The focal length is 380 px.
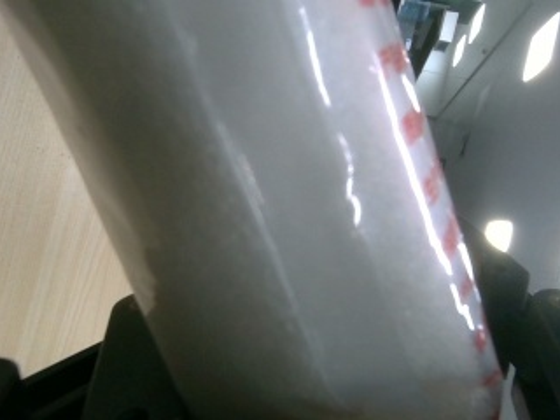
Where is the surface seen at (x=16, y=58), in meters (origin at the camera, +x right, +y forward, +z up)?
(-0.126, 0.186, 0.072)

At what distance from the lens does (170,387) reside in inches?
2.47

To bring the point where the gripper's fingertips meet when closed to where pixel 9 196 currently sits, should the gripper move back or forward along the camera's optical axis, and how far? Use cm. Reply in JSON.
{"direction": "forward", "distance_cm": 8.9}

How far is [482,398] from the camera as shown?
64 mm

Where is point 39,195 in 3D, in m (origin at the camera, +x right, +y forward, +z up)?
(-0.136, 0.221, 0.008)

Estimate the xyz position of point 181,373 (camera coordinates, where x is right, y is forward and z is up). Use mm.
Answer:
(-16, 62, -27)

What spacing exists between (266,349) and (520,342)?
4.9cm

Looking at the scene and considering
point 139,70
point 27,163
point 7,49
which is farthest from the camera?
point 27,163

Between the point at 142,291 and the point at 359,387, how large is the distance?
0.038 meters

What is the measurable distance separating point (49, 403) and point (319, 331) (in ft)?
0.168

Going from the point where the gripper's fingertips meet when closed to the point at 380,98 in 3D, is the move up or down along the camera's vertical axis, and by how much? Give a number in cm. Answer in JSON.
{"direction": "up", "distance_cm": 2.2}

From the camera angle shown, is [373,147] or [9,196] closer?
[373,147]

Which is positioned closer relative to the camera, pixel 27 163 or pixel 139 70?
pixel 139 70

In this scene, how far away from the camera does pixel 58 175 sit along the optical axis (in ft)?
0.761

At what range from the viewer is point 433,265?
0.193 ft

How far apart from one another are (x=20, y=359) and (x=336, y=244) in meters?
0.259

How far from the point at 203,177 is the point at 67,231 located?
9.29 inches

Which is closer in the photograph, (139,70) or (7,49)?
(139,70)

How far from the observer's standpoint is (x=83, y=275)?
0.277 m

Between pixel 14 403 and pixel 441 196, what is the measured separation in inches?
3.04

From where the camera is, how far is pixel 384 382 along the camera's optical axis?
6.1 cm

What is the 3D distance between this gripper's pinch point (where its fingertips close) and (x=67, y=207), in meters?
0.199

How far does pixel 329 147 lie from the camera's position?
52mm

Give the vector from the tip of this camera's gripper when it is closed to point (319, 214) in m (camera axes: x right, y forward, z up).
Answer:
(-0.008, -0.057, 0.006)

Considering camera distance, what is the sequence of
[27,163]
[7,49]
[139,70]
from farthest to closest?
[27,163] > [7,49] > [139,70]

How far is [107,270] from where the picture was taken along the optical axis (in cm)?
30.6

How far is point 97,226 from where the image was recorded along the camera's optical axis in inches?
11.01
